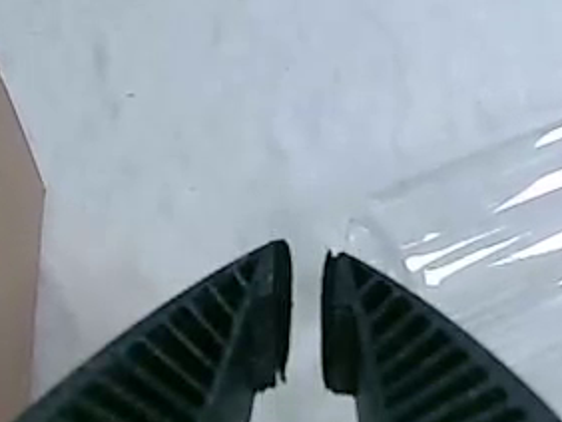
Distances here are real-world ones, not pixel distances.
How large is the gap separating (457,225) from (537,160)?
0.030 metres

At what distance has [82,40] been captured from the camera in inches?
9.87

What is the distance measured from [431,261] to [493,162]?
0.113ft

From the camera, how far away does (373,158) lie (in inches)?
9.07

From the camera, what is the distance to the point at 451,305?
0.208 metres

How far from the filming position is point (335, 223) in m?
0.220

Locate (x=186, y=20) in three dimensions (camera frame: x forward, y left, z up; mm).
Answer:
(254, 27, 54)

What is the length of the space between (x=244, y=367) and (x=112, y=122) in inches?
5.06

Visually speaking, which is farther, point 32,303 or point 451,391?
point 32,303

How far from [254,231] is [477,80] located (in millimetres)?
77

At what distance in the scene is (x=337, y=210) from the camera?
0.222 meters

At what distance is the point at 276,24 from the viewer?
0.254m

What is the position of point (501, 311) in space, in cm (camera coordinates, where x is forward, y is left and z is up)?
(20.7, -5.1, -2.4)

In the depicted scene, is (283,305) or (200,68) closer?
(283,305)

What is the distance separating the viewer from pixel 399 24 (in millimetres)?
254

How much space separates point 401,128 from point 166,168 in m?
0.062

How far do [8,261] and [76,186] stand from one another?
4.8cm

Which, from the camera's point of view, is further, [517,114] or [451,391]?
[517,114]

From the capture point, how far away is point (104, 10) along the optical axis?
25.6cm

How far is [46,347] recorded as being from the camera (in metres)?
0.203

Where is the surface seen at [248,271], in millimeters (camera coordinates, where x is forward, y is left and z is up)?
(135, 5, -9)
